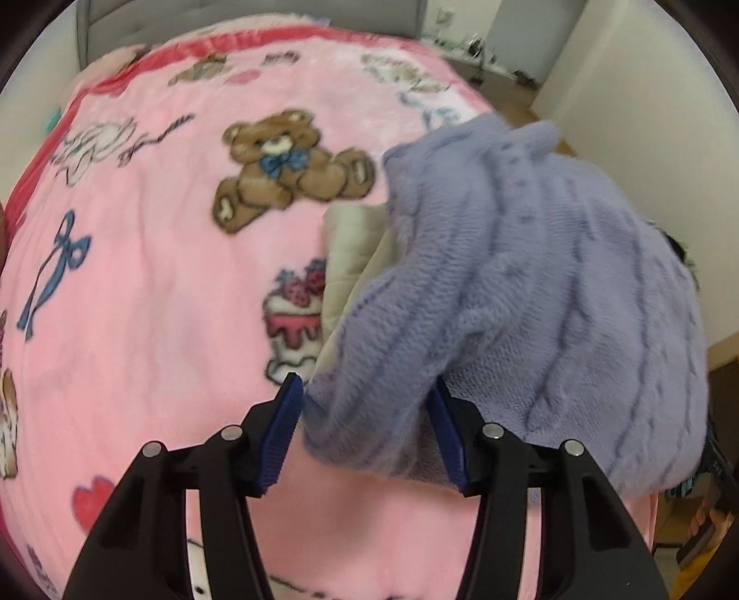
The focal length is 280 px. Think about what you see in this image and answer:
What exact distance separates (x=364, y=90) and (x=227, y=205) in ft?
1.16

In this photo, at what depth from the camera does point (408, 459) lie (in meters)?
0.11

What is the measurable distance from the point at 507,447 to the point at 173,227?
1.076ft

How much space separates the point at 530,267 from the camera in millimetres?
89

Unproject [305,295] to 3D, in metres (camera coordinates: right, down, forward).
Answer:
(-0.050, -0.013, 0.229)

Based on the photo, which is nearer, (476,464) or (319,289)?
(476,464)

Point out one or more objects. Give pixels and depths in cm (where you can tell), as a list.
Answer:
- lilac cable-knit sweater [530, 276]
- pink teddy-bear blanket [162, 299]: 21.7 cm
- cream garment [350, 244]: 20.3 cm

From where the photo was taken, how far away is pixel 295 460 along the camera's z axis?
0.632 ft

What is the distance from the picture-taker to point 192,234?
24.4 centimetres

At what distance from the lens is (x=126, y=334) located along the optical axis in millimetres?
200

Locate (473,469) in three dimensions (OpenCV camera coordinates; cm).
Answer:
(2.7, 4.0, 6.1)

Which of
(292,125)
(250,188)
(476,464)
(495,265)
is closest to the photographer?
(476,464)

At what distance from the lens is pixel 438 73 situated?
53.2 centimetres

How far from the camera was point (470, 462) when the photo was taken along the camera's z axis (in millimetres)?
63

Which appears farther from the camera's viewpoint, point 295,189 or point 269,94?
point 269,94

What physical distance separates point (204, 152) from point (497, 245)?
374 mm

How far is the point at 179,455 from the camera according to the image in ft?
0.20

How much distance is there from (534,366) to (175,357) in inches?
10.08
